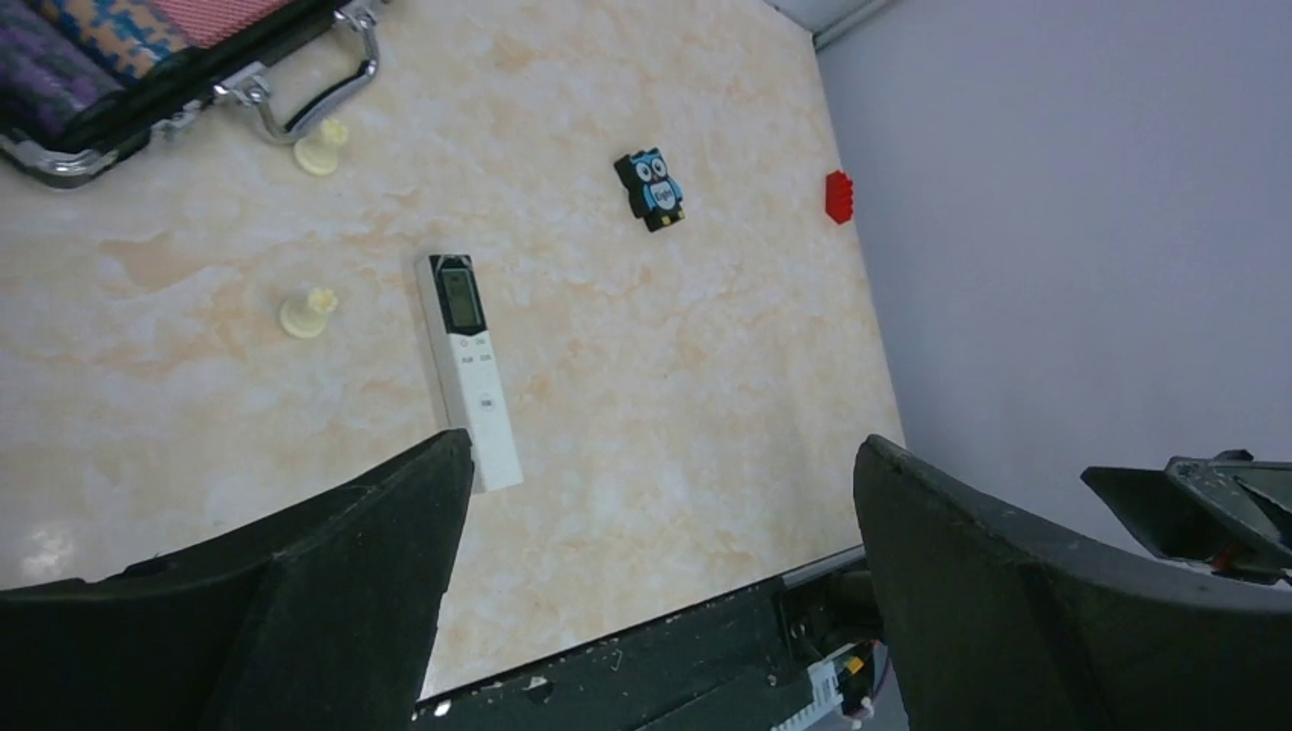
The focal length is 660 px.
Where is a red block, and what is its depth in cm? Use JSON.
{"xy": [837, 181], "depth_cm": 86.0}
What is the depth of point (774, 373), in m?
0.68
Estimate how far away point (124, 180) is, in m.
0.32
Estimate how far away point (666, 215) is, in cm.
58.9
